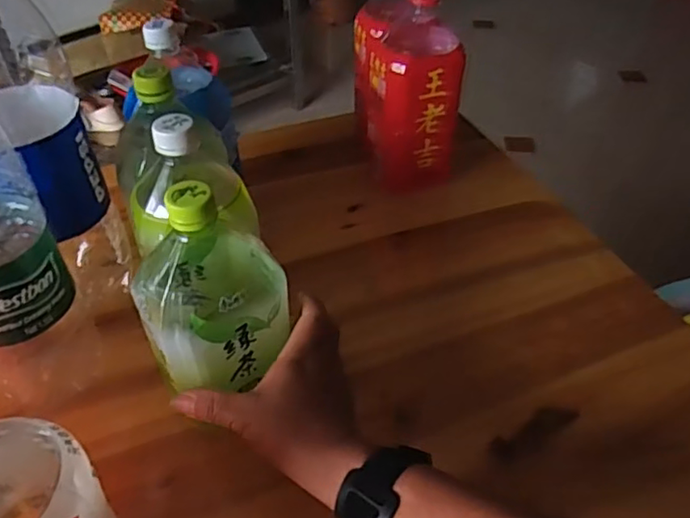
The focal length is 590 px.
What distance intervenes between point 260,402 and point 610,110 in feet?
7.369

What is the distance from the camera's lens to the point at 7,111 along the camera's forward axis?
42.1cm

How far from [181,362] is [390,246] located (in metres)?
0.300

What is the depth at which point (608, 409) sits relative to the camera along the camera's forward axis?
47.4cm

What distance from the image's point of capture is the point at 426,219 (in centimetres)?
65.2

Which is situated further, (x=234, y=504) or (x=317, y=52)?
(x=317, y=52)

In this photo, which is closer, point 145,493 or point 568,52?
point 145,493

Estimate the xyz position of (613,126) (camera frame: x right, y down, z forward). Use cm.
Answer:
(99.3, -48.9, 227.1)

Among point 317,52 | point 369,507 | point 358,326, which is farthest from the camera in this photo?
point 317,52

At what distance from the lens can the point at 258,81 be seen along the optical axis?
189.3 centimetres

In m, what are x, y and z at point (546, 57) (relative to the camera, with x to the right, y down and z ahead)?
(0.789, -0.787, 2.406)

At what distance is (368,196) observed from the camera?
682mm

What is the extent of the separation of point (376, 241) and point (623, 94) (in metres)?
1.973

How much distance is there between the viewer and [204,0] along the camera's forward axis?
248.9 cm

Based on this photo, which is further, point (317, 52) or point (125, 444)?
point (317, 52)

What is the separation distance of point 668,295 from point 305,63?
4.142ft

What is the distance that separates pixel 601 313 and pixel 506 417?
0.152 metres

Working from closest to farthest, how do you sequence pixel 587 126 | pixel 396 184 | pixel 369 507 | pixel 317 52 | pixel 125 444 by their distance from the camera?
pixel 369 507 < pixel 125 444 < pixel 396 184 < pixel 317 52 < pixel 587 126

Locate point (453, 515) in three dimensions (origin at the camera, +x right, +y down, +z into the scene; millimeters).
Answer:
(53, 126, 289)

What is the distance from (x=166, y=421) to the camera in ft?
1.539

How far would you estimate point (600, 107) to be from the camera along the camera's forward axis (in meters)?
2.293

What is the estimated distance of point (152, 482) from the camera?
42.0 cm

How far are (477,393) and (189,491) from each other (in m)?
0.240
